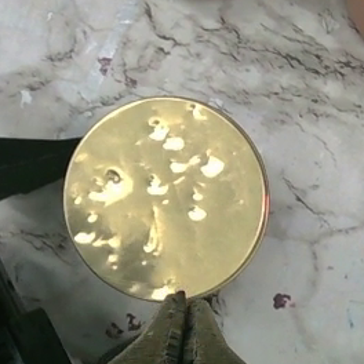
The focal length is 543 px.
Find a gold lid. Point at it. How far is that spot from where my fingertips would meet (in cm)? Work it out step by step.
Where the fingertips would meet: at (190, 313), depth ≈ 14.9 cm
Gold lid: at (165, 198), depth ≈ 21.3 cm
Ahead = object depth - fingertip depth = 21.3 - 14.9 = 6.4 cm
Right of the fingertips ≈ -1.2 cm
Down from the fingertips ≈ -3.7 cm
Total distance = √(ahead² + right² + down²) = √(6.4² + (-1.2)² + (-3.7)²) = 7.5 cm
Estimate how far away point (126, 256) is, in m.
0.216
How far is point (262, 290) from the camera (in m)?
0.282
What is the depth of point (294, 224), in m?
0.277
